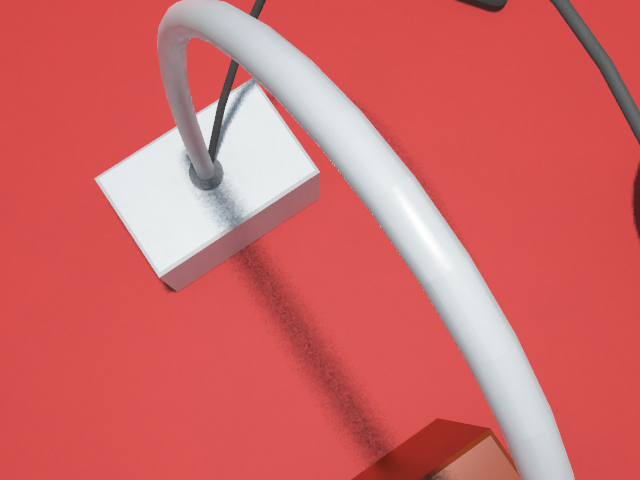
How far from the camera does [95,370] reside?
50.5cm

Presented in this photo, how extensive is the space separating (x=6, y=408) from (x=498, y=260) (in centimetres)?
31.3

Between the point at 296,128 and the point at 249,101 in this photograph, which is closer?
the point at 249,101

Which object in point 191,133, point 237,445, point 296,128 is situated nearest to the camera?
point 191,133

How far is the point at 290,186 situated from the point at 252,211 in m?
0.03

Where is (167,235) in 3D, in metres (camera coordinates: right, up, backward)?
(-0.083, 0.002, -0.452)

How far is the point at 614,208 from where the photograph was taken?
1.729ft

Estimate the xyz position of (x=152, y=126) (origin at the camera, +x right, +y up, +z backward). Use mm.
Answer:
(-107, 73, -533)

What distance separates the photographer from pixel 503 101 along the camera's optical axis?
539 millimetres

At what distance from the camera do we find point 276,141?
463 mm

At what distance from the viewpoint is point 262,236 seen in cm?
52.1

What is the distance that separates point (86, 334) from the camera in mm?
509

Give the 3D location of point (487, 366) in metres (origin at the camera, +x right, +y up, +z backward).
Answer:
(0.029, -0.022, -0.145)

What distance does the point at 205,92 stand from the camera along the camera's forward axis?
1.765 feet

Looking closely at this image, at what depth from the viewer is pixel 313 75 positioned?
155 millimetres

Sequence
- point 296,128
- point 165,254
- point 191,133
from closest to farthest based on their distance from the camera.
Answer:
1. point 191,133
2. point 165,254
3. point 296,128

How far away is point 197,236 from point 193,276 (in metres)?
0.06

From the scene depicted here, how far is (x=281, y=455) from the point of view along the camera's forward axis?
497 mm

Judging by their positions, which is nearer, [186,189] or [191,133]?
[191,133]

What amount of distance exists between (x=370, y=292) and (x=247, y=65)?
35.7 centimetres

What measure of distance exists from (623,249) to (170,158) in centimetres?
28.5

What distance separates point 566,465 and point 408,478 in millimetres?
218
